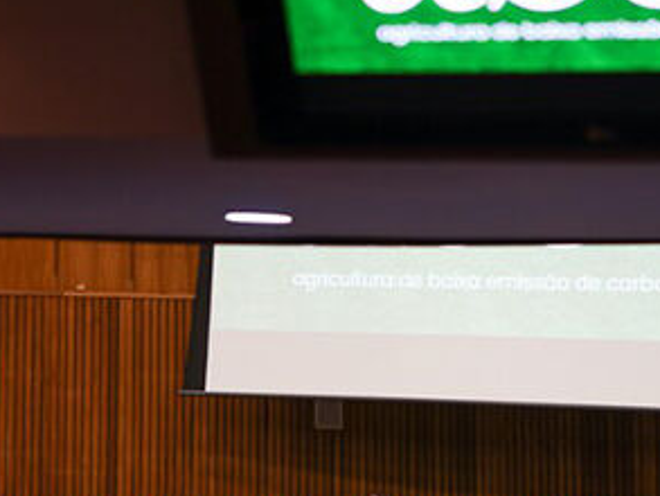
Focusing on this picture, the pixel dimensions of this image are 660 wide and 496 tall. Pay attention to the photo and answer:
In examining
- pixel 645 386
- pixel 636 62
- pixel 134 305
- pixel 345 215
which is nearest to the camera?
pixel 636 62

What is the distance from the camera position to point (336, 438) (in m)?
10.2

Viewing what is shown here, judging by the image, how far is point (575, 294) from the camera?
9001mm

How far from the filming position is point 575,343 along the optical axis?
899 centimetres

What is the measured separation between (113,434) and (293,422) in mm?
1161

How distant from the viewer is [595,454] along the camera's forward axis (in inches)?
382

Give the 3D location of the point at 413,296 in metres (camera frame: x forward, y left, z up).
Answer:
(9.30, -0.49, -0.28)

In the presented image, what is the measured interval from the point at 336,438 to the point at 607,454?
173 cm

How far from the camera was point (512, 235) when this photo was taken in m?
3.16

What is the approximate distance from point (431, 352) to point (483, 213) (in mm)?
6701

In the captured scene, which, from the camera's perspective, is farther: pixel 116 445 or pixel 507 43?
pixel 116 445

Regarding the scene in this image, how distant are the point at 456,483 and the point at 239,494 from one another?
4.62ft

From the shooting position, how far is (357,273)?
9389 mm

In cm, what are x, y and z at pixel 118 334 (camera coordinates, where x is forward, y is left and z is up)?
(1041, 135, -56)

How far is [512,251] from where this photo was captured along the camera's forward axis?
9.08m

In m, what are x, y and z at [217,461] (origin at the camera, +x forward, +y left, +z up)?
(10.32, 0.72, -1.36)

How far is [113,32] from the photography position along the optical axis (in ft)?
6.15

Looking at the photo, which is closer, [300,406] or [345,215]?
[345,215]

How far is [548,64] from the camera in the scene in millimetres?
1674

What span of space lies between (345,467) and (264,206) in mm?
7596

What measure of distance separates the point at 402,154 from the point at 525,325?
7.42m

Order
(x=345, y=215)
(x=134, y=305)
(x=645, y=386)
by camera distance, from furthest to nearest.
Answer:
(x=134, y=305), (x=645, y=386), (x=345, y=215)

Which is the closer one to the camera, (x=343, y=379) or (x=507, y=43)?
(x=507, y=43)
